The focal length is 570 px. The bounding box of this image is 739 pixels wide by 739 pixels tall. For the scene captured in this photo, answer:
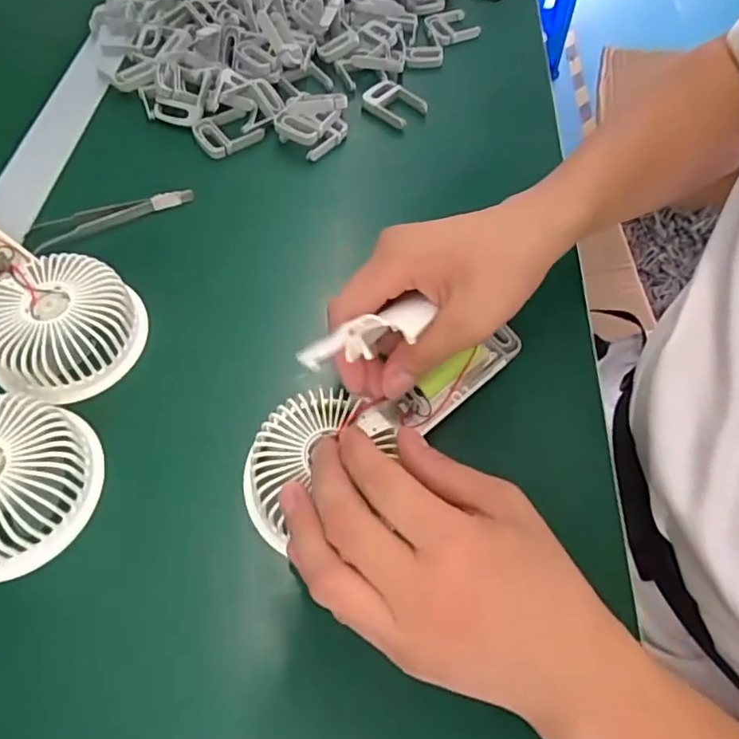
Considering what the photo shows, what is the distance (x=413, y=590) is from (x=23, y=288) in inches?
10.47

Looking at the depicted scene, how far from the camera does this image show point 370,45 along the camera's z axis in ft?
1.640

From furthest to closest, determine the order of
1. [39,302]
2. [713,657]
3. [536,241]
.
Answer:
[713,657], [39,302], [536,241]

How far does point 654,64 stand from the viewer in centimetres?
104.0

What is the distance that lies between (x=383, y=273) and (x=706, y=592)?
23.7 cm

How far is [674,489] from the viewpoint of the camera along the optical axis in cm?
31.6

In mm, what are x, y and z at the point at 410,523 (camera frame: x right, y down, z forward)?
(16, 61, 243)

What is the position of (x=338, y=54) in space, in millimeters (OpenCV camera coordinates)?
(-29, -291, 488)

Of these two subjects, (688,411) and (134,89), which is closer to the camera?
(688,411)

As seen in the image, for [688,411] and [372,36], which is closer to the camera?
[688,411]

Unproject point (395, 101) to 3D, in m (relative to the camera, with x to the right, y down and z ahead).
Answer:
(0.024, -0.244, 0.489)

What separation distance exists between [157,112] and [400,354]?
31.1 centimetres

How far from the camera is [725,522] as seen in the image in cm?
29.8

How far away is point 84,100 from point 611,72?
3.264 ft

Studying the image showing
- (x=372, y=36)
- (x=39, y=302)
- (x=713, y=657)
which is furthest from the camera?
(x=372, y=36)

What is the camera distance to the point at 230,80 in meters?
0.438

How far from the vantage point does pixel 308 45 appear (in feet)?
1.587

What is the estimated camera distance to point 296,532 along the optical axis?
0.854ft

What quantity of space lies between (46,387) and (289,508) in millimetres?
166

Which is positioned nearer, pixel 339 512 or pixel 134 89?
pixel 339 512

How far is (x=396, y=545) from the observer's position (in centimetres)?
23.9

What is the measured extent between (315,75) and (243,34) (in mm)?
71

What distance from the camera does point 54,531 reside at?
29.2 cm
